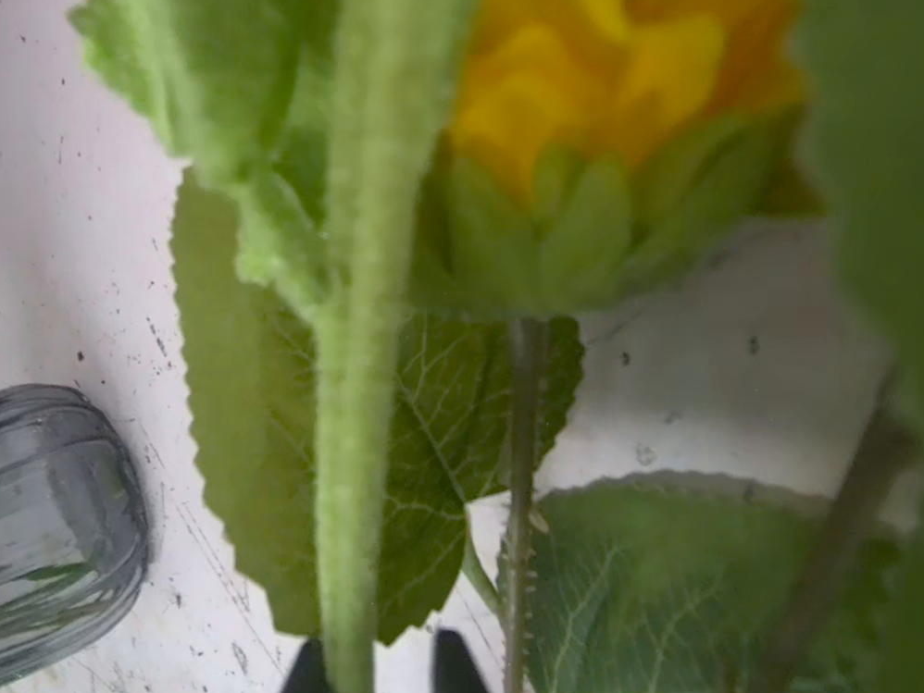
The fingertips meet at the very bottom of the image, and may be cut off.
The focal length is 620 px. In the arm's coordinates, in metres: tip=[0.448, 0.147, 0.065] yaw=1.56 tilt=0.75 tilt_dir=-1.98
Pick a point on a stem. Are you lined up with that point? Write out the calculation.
Stem: pixel (515, 685)
Where the gripper would land if lowered straight down: (420, 632)
Gap right in the image ≈ 0.003 m
Gap up in the image ≈ -0.025 m
Image right, in the arm's axes = (cos(yaw), sin(yaw)) = (cos(1.56), sin(1.56)) = (0.011, 1.000)
Image up, in the arm's axes = (-sin(yaw), cos(yaw)) = (-1.000, 0.011)
Move = gap right * image right + gap up * image up = 0.003 * (0.011, 1.000) + (-0.025) * (-1.000, 0.011) = (0.025, 0.003) m
New position = tip + move = (0.448, 0.147) + (0.025, 0.003) = (0.473, 0.150) m
Length of the move = sqrt(0.025^2 + 0.003^2) = 0.025 m
Lined up (within 0.02 m)? 0.025 >= 0.02, so no
